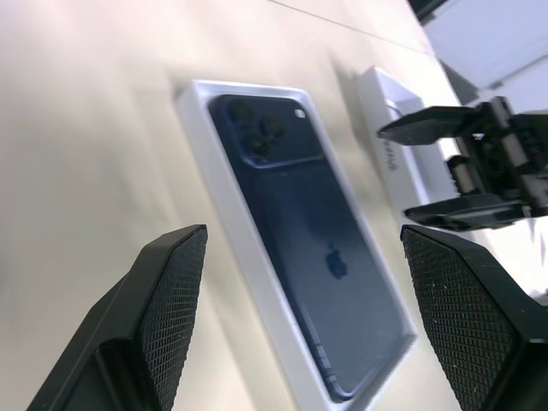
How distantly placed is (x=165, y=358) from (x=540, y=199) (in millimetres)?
220

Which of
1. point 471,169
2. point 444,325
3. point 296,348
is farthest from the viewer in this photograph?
point 471,169

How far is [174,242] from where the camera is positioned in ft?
0.26

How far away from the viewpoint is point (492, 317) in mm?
63

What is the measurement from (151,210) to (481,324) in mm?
144

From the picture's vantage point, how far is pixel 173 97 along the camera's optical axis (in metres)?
0.20

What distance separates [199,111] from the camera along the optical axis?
18.2 cm

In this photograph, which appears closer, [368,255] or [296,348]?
[296,348]

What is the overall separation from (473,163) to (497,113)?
3.6 cm

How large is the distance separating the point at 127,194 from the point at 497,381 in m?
0.15

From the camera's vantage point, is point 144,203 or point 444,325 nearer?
point 444,325

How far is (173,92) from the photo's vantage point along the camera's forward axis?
203 mm

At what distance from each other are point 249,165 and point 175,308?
120mm

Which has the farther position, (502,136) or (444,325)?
(502,136)

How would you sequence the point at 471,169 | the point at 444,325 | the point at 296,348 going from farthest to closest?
the point at 471,169
the point at 296,348
the point at 444,325

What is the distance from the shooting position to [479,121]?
0.22m

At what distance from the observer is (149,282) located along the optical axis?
2.60 inches

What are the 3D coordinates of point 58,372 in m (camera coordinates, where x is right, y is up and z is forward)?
(-0.036, -0.027, 0.055)

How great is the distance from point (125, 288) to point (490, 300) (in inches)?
2.75

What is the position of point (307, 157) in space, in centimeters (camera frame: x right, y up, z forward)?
(2.3, 3.4, 23.0)

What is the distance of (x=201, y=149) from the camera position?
186 mm

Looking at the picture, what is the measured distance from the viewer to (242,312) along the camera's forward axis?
0.18 m

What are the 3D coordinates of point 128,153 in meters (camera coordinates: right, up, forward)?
(-0.073, 0.027, 0.169)
